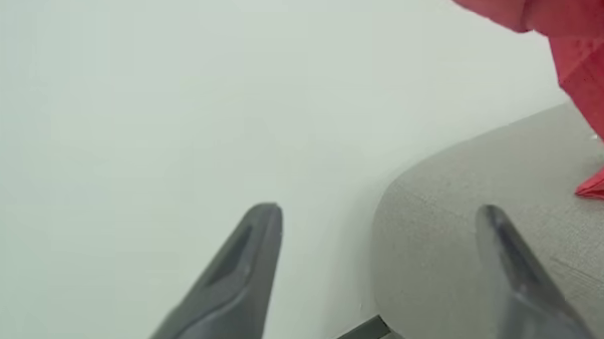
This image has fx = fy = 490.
Is the point at (x=139, y=96) more distant from the camera than 1300 mm?
No

is the point at (x=438, y=266) behind the point at (x=393, y=161) depth-wise
No

What's the range from the camera to the point at (x=404, y=151)?
~779 mm

For this image, determine the depth of the point at (x=53, y=22).
~516 mm

